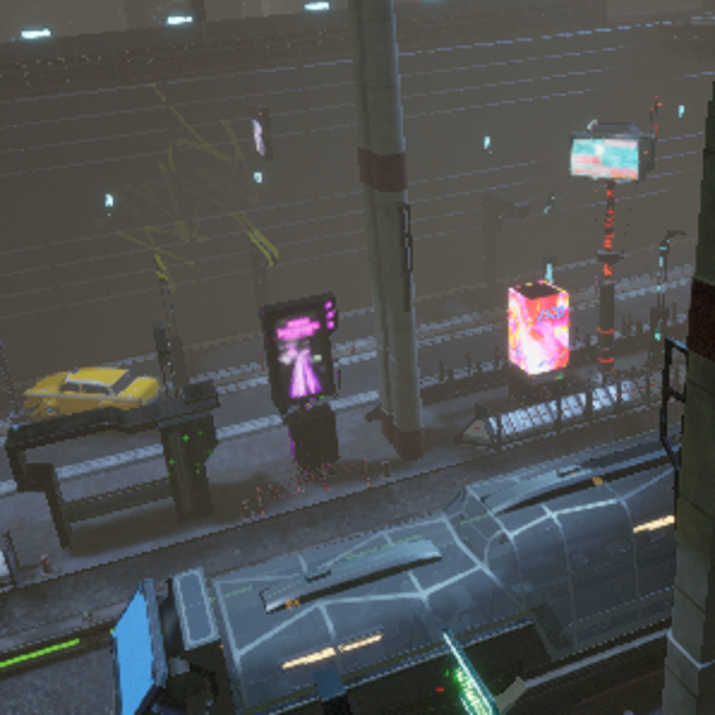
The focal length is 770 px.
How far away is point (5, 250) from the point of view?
32.0m

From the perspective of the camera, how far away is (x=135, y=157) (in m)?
32.1

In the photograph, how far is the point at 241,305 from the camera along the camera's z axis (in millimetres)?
36550

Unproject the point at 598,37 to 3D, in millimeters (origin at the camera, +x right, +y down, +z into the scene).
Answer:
(11945, -16072, 37241)

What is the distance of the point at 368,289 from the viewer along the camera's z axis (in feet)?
126

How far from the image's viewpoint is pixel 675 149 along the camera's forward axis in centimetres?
4132

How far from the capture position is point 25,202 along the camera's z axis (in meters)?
31.5

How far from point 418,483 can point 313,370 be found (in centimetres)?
506

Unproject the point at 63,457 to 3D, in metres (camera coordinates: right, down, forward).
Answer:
(-10.68, 3.46, 28.00)

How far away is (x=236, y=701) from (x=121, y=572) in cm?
942

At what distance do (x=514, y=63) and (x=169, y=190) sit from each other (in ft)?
57.7

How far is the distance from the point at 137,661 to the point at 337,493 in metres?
11.7

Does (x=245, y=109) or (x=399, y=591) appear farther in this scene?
(x=245, y=109)

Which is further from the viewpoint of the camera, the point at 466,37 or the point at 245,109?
the point at 466,37

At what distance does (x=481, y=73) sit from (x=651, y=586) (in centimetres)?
2613

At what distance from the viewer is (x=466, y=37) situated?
35.6m

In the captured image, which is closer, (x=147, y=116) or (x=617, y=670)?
(x=617, y=670)

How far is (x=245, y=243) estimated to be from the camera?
116 ft

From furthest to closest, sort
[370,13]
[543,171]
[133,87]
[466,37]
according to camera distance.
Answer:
1. [543,171]
2. [466,37]
3. [133,87]
4. [370,13]

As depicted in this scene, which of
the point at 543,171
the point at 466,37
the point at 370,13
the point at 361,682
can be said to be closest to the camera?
the point at 361,682

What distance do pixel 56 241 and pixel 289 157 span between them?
10.9 m

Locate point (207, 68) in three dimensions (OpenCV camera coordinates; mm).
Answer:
(-6508, -12614, 32230)

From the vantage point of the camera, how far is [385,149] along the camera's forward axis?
69.7ft
